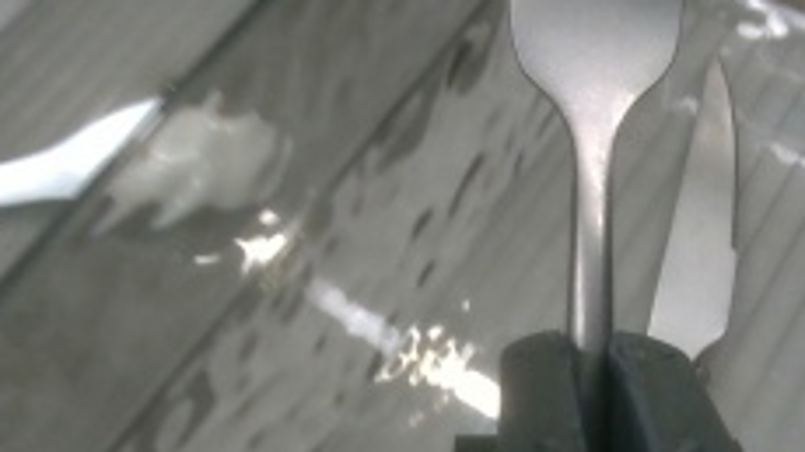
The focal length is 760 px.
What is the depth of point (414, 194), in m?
0.18
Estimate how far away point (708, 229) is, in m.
0.22
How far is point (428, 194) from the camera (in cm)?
18.3
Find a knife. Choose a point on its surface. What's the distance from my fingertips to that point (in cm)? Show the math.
Where the fingertips would meet: pixel (580, 388), depth ≈ 11.2 cm
Knife: pixel (698, 264), depth ≈ 21.9 cm
Forward = object depth - fingertip depth = 21.9 - 11.2 = 10.7 cm
Right of the fingertips ≈ 4.2 cm
Down from the fingertips ≈ -2.9 cm
Distance = √(forward² + right² + down²) = √(10.7² + 4.2² + (-2.9)²) = 11.9 cm
